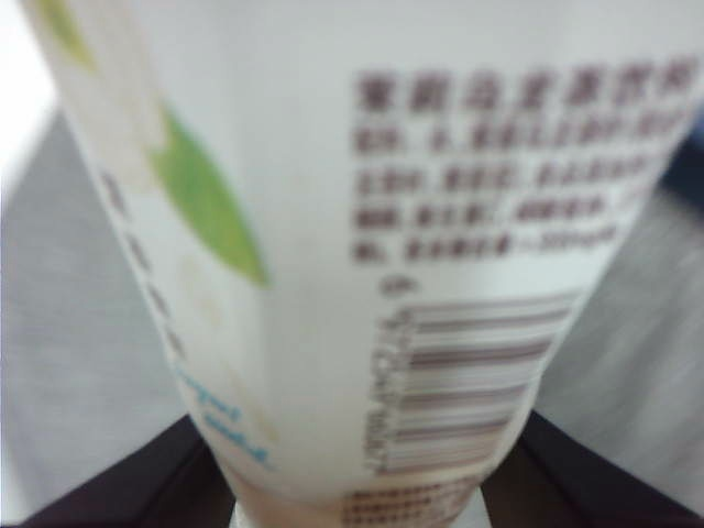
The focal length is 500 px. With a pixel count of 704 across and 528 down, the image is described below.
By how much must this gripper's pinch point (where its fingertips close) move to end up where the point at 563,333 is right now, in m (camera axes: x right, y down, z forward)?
(0.101, 0.005, 0.128)

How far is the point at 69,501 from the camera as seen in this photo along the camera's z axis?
71 mm

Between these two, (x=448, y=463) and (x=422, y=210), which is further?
(x=448, y=463)

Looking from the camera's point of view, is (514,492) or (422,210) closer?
(422,210)

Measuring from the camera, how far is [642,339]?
0.232m

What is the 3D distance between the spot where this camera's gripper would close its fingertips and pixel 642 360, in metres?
0.169

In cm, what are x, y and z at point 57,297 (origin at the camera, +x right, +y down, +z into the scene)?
(-20.2, 2.2, 33.5)

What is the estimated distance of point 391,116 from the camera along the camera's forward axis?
0.122ft

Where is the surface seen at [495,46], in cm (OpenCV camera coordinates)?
(1.0, -1.6, 3.8)

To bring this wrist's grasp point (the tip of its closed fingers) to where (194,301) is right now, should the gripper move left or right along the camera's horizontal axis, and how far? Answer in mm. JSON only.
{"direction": "left", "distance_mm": 18}

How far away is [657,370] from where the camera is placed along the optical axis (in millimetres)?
227

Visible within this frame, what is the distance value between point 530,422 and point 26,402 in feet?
1.123

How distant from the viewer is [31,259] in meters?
0.344

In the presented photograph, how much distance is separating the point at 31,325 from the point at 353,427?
0.353 m

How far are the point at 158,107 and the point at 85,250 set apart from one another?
34.8cm

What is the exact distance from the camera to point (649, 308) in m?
0.233

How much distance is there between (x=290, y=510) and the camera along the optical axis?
0.252 ft

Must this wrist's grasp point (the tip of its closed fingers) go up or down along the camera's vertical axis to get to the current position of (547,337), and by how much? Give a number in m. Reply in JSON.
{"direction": "up", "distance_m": 0.022}

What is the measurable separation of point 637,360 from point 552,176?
0.742 ft

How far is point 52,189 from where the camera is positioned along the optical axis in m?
0.355

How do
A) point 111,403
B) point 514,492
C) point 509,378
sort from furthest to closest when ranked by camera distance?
1. point 111,403
2. point 514,492
3. point 509,378

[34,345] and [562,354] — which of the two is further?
[34,345]

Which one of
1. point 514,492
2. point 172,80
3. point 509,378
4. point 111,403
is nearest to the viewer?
point 172,80

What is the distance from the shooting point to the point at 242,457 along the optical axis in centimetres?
7.2

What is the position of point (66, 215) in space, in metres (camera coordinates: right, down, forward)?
(-0.204, -0.035, 0.349)

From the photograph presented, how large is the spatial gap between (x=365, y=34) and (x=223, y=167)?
1.5cm

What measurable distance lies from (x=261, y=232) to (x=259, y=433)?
35 millimetres
